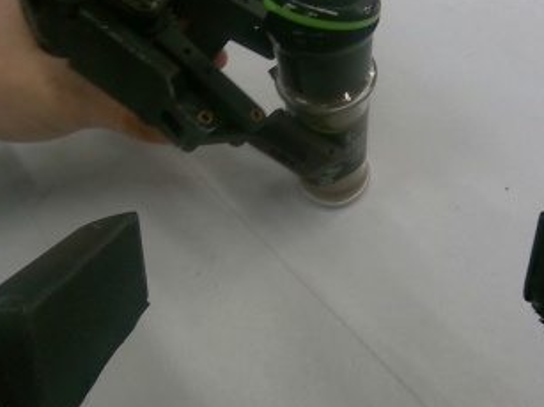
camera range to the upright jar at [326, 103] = 15 cm.
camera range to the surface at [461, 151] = 22 cm.
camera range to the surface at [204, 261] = 21 cm.
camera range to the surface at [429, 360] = 16 cm.
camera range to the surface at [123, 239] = 8 cm.
